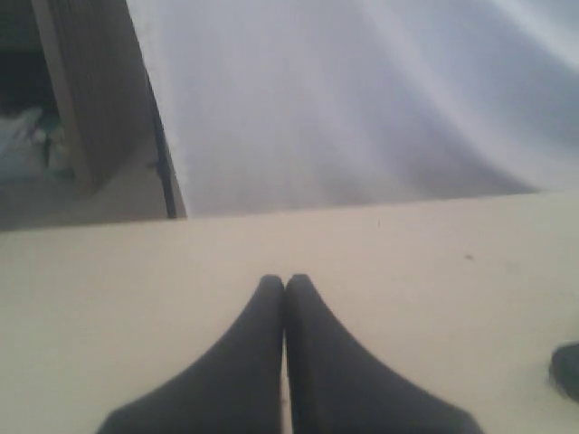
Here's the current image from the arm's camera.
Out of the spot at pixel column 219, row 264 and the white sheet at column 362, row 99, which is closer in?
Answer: spot at pixel column 219, row 264
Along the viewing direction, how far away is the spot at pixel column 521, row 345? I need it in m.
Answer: 0.415
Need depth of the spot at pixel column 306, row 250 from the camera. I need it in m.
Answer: 0.590
